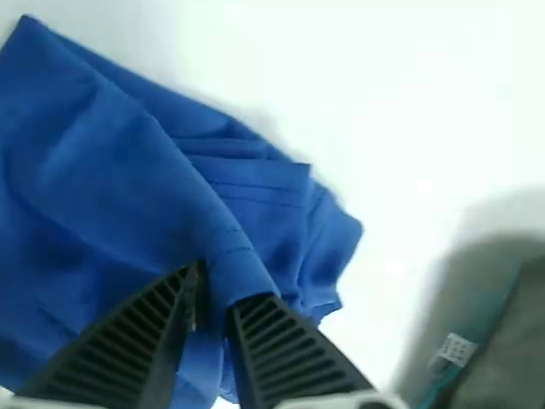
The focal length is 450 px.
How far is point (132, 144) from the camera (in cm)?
17.9
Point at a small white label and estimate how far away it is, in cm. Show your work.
Location: (457, 351)
Opposite edges: (451, 362), (463, 339)
Span in pixels = √((463 - 451)² + (362 - 339)²) = 26 px
Actual span ≈ 1.3 cm
Depth = focal length · actual span / span in pixels = 450 · 1.3 / 26 = 22.5 cm
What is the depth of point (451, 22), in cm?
19.4
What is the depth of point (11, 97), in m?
0.185
